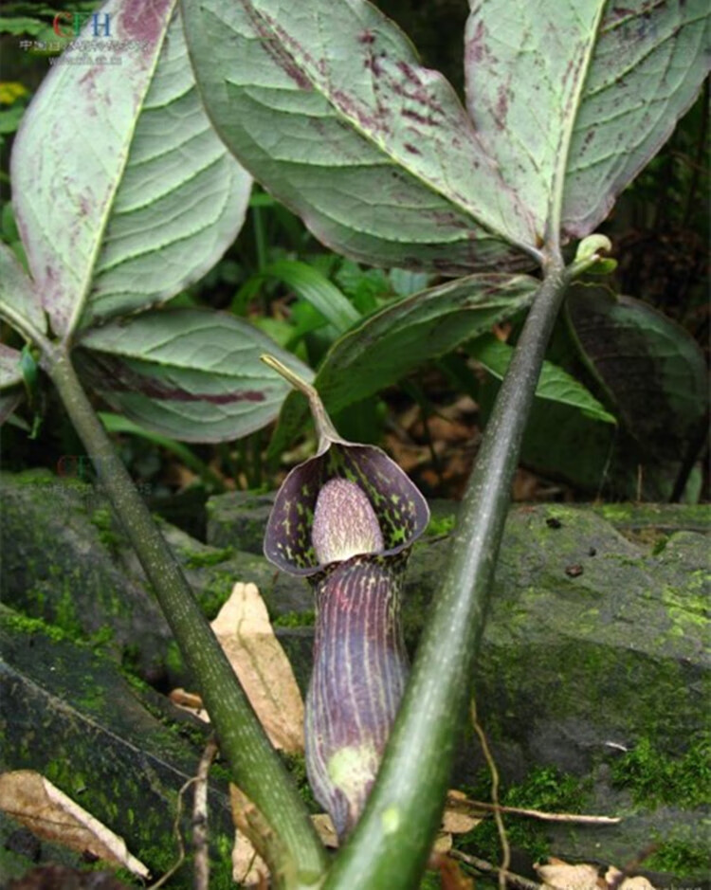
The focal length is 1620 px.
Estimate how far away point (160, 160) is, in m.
0.54
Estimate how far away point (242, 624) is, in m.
0.51
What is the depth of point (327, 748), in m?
0.41
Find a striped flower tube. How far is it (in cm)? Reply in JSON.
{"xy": [352, 604], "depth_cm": 43.0}
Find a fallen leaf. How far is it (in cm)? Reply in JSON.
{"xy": [262, 665], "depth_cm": 50.7}
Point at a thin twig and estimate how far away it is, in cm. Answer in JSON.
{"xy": [531, 813], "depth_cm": 45.5}
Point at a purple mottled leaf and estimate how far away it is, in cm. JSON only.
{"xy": [186, 373], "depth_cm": 55.5}
